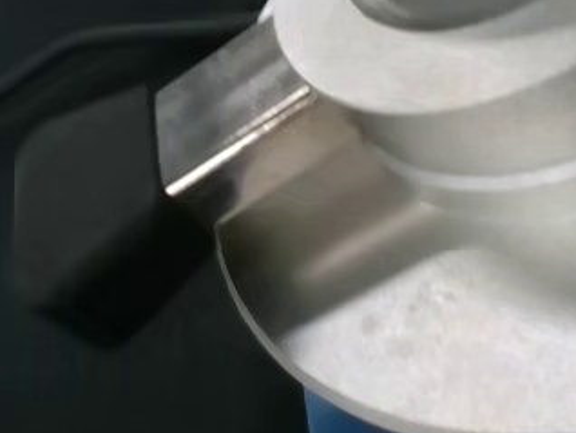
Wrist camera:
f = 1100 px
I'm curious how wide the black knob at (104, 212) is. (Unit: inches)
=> 1.2 inches
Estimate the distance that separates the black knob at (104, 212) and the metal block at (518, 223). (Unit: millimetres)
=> 65 millimetres
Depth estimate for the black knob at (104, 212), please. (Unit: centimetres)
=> 17.7 centimetres
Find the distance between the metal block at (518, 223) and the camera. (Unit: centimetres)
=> 15.5 centimetres
